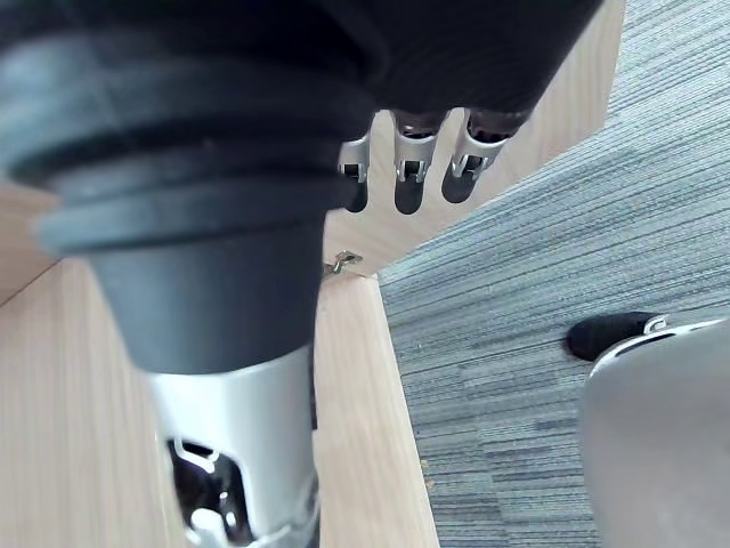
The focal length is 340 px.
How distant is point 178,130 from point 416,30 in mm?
45

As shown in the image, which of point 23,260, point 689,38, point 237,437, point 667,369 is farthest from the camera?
point 689,38

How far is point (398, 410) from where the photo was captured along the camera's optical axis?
614 mm

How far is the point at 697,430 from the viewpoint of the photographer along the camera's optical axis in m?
0.106

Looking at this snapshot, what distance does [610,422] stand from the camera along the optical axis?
13.0 centimetres

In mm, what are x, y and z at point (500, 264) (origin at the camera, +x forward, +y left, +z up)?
(591, -249, 42)

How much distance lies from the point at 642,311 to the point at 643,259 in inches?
2.94

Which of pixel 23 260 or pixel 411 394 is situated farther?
pixel 411 394

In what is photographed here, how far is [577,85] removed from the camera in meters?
0.393

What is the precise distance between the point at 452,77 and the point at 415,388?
621mm

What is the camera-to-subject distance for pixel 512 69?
73 millimetres

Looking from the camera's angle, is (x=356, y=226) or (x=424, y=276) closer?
(x=356, y=226)

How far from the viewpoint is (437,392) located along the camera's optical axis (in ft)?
2.032

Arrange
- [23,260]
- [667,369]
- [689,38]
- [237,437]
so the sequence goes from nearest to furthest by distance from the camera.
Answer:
1. [237,437]
2. [667,369]
3. [23,260]
4. [689,38]

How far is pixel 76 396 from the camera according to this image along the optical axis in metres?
0.355

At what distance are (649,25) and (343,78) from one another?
0.751m

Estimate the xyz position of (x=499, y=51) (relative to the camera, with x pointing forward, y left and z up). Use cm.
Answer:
(6.8, -2.9, 4.7)

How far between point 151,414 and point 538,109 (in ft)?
1.733

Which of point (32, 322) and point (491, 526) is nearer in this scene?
point (32, 322)

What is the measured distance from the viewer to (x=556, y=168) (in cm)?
56.5

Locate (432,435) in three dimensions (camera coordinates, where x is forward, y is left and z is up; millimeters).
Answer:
(615, -138, -263)

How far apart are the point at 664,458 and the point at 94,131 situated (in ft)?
0.558

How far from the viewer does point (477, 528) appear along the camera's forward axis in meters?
0.560
